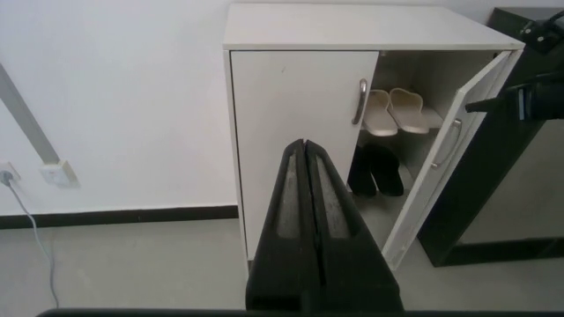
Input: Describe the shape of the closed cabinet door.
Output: A tall, flat rectangle
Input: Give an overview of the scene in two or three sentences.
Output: A white cabinet stands against a white wall on a grey floor, with its right door open to show footwear on shelves inside. A cable hangs from a wall socket on the left, and a dark grey surface is on the right. A dark gripper reaches into the view from below.
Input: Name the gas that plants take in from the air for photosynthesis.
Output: Carbon dioxide
Input: Tell me which of the beige slippers near (x=380, y=114) and the black slippers near (x=387, y=172) is more distant from the lens.
Output: the black slippers
Input: Do you think point (x=493, y=186) or point (x=434, y=265) is closer to the camera?
Output: point (x=493, y=186)
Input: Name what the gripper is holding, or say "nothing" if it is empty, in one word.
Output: Nothing
